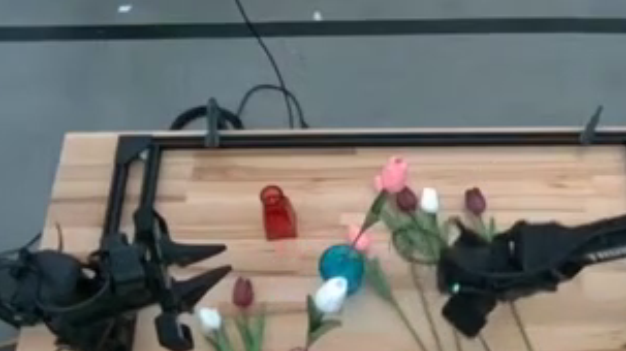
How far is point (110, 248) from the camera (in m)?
0.753
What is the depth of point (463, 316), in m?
0.944
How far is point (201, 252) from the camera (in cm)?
83.2
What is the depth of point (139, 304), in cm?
80.5
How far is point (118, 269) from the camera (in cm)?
74.3
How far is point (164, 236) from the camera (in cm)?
81.6
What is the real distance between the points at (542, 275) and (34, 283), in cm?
57.8
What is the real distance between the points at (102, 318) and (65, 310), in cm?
5.2
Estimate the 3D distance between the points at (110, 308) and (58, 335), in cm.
16.2
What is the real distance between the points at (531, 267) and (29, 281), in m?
0.567
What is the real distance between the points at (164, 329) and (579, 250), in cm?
49.0
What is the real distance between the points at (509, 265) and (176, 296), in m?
0.415
